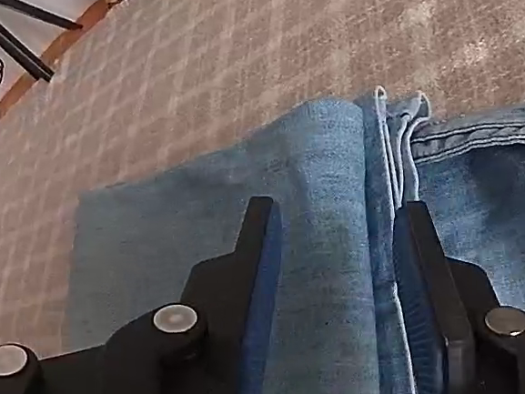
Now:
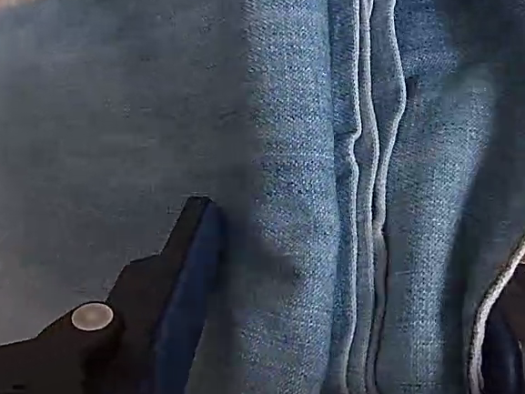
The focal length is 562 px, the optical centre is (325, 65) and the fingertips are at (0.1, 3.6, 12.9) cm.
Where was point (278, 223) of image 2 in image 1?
[333, 344]
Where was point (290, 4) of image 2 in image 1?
[338, 197]
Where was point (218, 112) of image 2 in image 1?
[289, 270]
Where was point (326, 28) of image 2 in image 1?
[364, 213]
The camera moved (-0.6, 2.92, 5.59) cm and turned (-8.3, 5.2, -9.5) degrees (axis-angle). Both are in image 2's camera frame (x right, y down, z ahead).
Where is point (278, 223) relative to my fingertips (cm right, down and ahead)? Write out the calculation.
Match in image 1: (333, 344)
Lens distortion: too large to triangulate
Depth ≈ 9.6 cm
Right of the camera = (x - centre x) × depth / focal length = (278 - 325) × 9.6 / 562 = -0.8 cm
Down from the camera = (y - centre y) × depth / focal length = (223 - 65) × 9.6 / 562 = 2.7 cm
From the fingertips = (right, down, depth) - fingertips = (-0.8, 2.7, 9.6) - (0.1, 3.6, 12.9) = (-0.9, -0.9, -3.3) cm
Between the fingers? maybe
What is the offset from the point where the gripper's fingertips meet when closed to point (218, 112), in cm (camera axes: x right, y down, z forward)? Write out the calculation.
Match in image 1: (289, 270)
Lens distortion: too large to triangulate
Depth ≈ 11.3 cm
Right of the camera = (x - centre x) × depth / focal length = (218 - 325) × 11.3 / 562 = -2.2 cm
Down from the camera = (y - centre y) × depth / focal length = (112 - 65) × 11.3 / 562 = 0.9 cm
From the fingertips = (right, down, depth) - fingertips = (-2.2, 0.9, 11.3) - (0.1, 3.6, 12.9) = (-2.3, -2.7, -1.6) cm
Between the fingers? no
